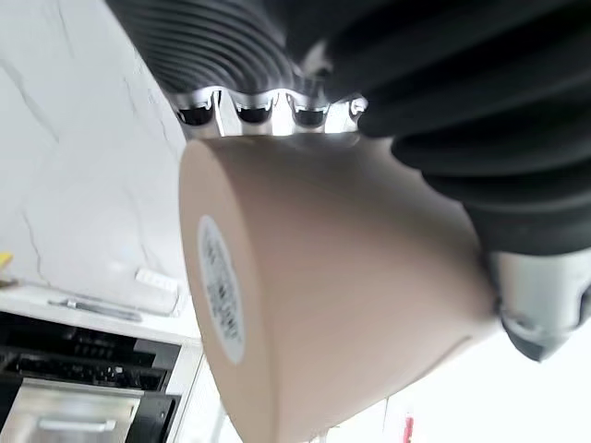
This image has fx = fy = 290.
1. From the camera, how far is the spot at x=317, y=213?
about 7.5cm
2. Which is more close to camera, the spot at x=214, y=330 or the spot at x=368, y=254?
the spot at x=368, y=254
3. How far from the spot at x=368, y=254 is the spot at x=214, y=330?
about 5.9cm
4. What depth does the camera see the spot at x=517, y=267 at?
about 7.0cm
5. I want to know how far the spot at x=423, y=339 is from the spot at x=442, y=338.
about 0.7cm
6. Quick check: how far is the spot at x=517, y=267 from the spot at x=272, y=425?
about 7.2cm
7. what is distance of the spot at x=442, y=338 to the camera
about 8.4cm
8. Under 4cm from the camera, the spot at x=423, y=339? Return a boolean.
false
